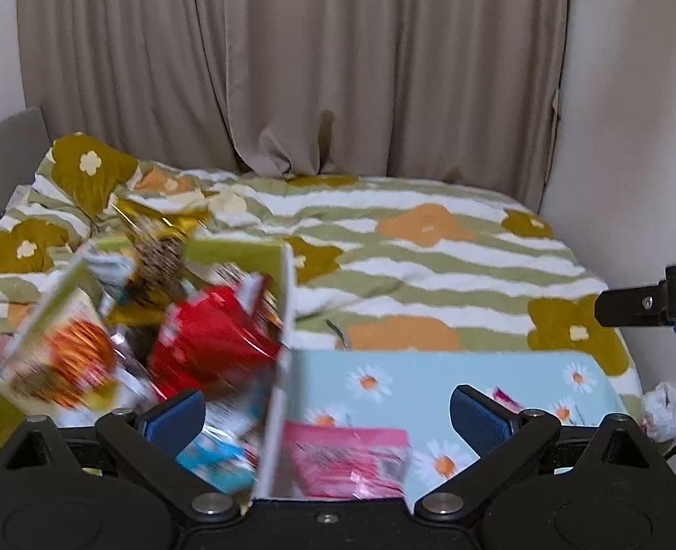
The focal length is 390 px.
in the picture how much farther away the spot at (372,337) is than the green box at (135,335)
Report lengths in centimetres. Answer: 44.9 centimeters.
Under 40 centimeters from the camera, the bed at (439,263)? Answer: No.
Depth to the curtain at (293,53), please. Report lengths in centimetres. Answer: 117.7 centimeters.
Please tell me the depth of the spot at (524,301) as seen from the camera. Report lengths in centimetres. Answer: 85.1 centimeters.
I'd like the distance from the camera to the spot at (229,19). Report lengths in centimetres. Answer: 105.1 centimeters.
